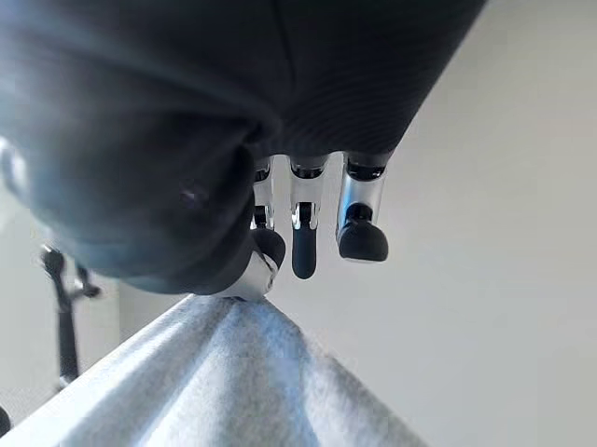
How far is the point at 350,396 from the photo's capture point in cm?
8.2

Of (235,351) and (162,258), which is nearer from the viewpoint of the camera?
(162,258)

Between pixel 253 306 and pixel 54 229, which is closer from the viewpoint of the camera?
pixel 54 229

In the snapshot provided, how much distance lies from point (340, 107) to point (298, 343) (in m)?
0.071

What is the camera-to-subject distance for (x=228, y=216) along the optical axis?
0.069m

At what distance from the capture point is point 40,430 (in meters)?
0.072

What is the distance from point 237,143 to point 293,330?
6.5cm

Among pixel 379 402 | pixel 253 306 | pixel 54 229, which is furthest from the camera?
pixel 253 306

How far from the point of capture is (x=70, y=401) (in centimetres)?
7.9

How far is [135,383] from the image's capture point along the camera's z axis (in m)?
0.082

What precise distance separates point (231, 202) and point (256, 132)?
1.7cm

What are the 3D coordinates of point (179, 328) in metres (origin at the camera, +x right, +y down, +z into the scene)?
(-0.034, 0.030, 0.097)

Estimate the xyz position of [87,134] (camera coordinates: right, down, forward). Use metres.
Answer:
(-0.032, -0.017, 0.047)

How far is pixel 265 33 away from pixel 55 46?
29 mm

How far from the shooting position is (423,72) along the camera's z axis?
6.1 centimetres

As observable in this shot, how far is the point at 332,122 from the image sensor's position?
7.5 cm

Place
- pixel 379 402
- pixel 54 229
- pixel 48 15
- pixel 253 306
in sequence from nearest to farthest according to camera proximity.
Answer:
pixel 48 15 → pixel 54 229 → pixel 379 402 → pixel 253 306

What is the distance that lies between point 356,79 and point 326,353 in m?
0.077

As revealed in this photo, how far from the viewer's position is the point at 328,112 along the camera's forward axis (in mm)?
71

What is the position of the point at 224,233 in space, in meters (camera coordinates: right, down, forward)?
(-0.015, -0.001, 0.072)

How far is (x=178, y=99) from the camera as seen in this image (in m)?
0.048

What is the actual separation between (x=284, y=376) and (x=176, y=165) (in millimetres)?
67

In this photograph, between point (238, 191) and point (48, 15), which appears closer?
point (48, 15)
